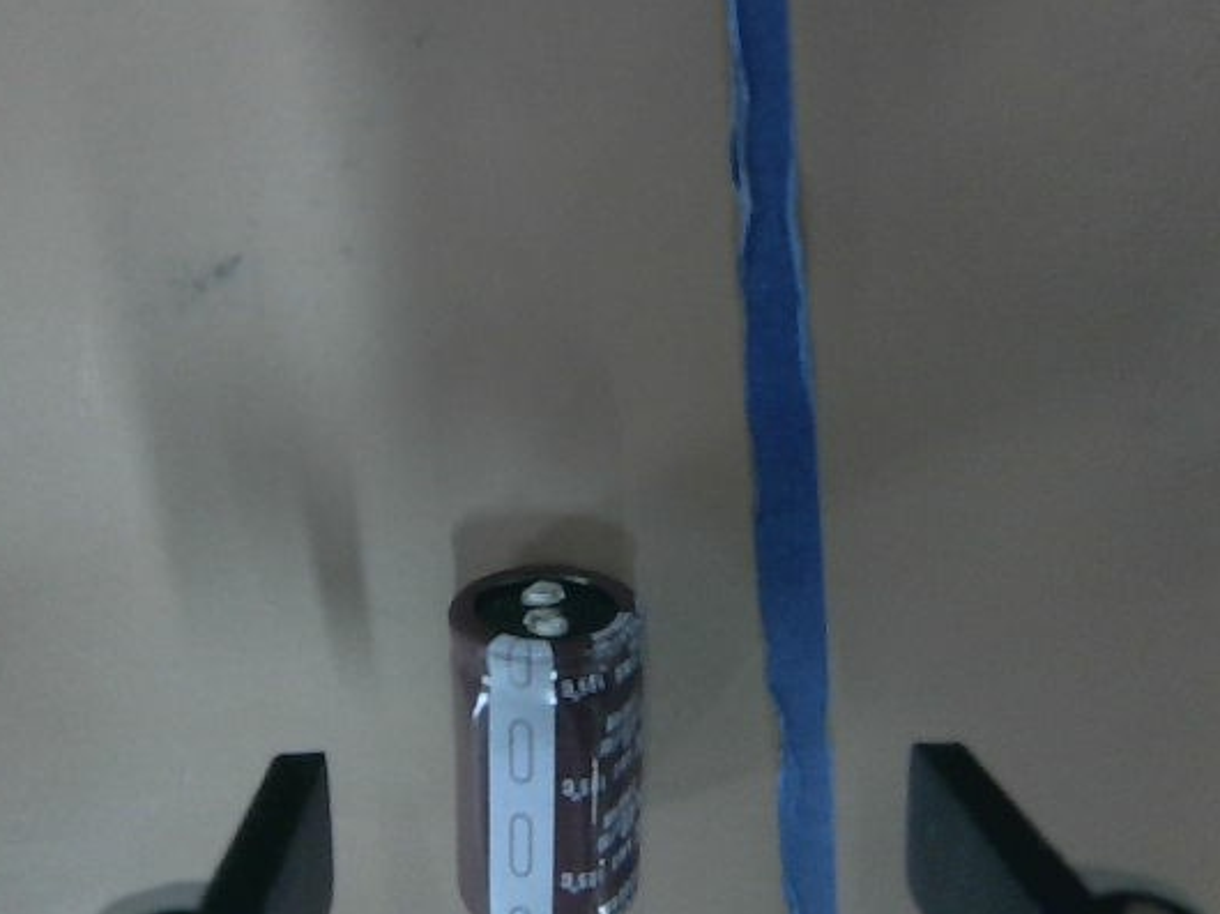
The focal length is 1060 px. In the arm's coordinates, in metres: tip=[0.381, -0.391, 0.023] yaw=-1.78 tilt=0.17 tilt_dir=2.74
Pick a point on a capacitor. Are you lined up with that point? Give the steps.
Capacitor: at (546, 638)
Where the gripper would land: (611, 784)
Gap right in the picture ≈ -0.009 m
Gap up in the picture ≈ 0.025 m
Picture right, in the arm's axes = (cos(yaw), sin(yaw)) = (cos(-1.78), sin(-1.78)) = (-0.208, -0.978)
Picture up, in the arm's axes = (-sin(yaw), cos(yaw)) = (0.978, -0.208)
Move = gap right × picture right + gap up × picture up = -0.009 × (-0.208, -0.978) + 0.025 × (0.978, -0.208) = (0.026, 0.004) m
Goal = tip + move = (0.381, -0.391) + (0.026, 0.004) = (0.407, -0.387) m
Length of the move = √(0.026² + 0.004²) = 0.026 m
Lined up (within 0.02 m)? 0.026 ≥ 0.02, so no
